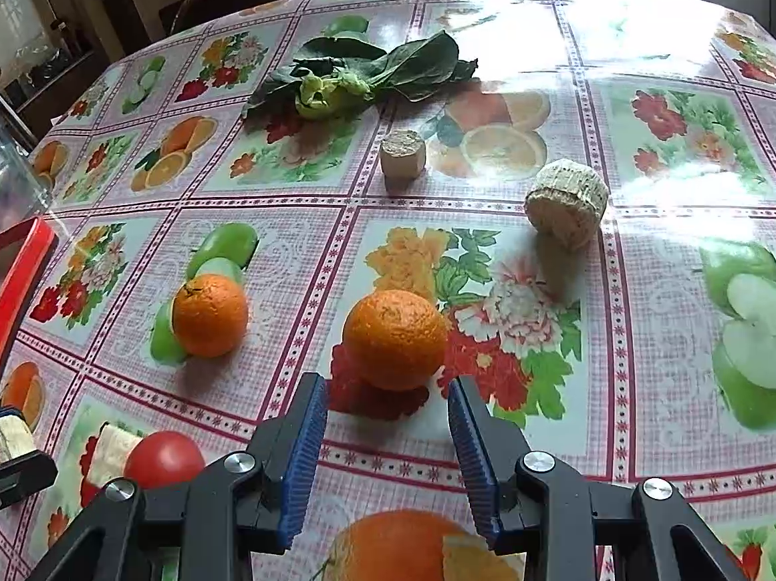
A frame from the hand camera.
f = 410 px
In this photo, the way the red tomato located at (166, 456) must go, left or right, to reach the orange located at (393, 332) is right.
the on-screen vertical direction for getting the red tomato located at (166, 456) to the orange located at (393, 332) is up
